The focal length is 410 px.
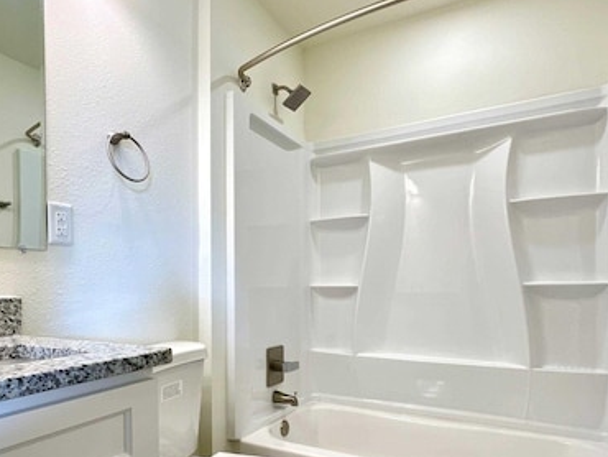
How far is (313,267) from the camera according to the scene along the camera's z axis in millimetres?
2583

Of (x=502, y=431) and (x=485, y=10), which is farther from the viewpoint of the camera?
(x=485, y=10)

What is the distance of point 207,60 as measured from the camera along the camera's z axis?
1.86 meters

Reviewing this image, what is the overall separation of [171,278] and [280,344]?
0.80 meters

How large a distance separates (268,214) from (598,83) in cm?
165

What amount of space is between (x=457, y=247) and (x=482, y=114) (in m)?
0.67

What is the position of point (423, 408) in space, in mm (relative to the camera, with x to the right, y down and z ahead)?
(637, 981, 2120)

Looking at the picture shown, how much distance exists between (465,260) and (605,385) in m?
0.82

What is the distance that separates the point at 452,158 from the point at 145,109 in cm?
160

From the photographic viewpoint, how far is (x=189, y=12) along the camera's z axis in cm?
186

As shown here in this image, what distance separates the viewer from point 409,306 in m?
2.31

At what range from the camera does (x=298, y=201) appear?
8.12 ft

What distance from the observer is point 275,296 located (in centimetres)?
215

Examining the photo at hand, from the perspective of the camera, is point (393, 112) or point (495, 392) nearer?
point (495, 392)

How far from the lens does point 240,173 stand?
1.90 metres

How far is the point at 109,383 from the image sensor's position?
27.8 inches

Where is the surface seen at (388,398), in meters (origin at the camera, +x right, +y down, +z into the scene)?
(0.48, 0.98, 2.23)

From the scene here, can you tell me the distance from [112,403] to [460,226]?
2008 millimetres

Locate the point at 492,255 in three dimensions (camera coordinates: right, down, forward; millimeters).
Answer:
(953, 160, 2147)

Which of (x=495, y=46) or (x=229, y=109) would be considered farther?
(x=495, y=46)

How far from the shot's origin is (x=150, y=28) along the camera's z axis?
164 centimetres
